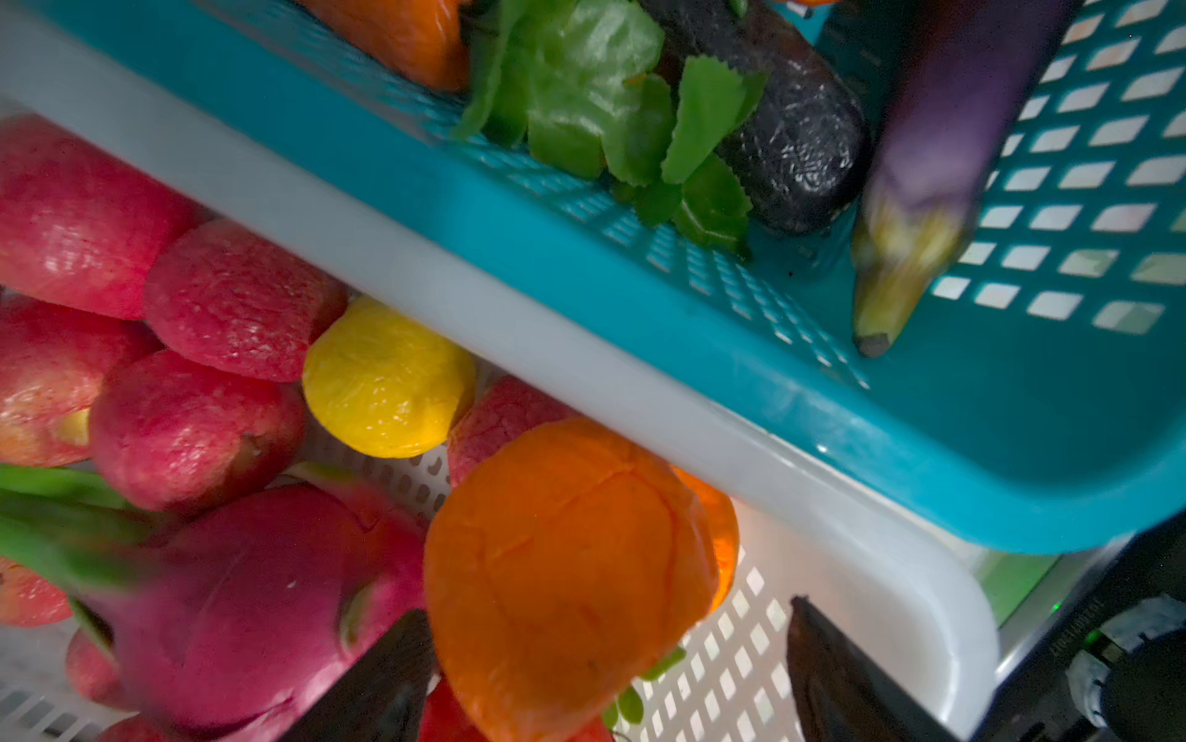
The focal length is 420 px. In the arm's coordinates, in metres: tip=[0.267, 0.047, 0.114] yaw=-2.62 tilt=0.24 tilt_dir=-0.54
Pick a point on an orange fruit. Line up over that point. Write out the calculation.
Orange fruit: pixel (564, 572)
Going straight down, the gripper lands at: (598, 627)
Gap right in the picture ~ -0.004 m
Gap up in the picture ~ 0.023 m
Picture right, in the arm's axes = (cos(yaw), sin(yaw)) = (cos(-2.62), sin(-2.62)) = (-0.867, -0.498)
Picture up, in the arm's axes = (-sin(yaw), cos(yaw)) = (0.498, -0.867)
Move = gap right * picture right + gap up * picture up = -0.004 * (-0.867, -0.498) + 0.023 * (0.498, -0.867) = (0.015, -0.018) m
Goal = tip + move = (0.267, 0.047) + (0.015, -0.018) = (0.282, 0.029) m
Length of the move = sqrt(0.015**2 + (-0.018)**2) = 0.023 m
Lined up to begin with (within 0.02 m)? 0.023 >= 0.02, so no
